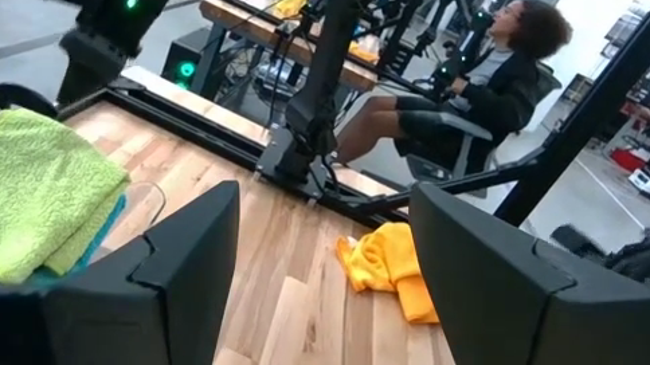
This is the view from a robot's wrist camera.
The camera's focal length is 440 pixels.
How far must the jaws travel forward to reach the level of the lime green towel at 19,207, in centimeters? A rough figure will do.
about 29 centimeters

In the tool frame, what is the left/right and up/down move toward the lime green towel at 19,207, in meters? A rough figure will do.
0.29 meters left; 0.17 meters down

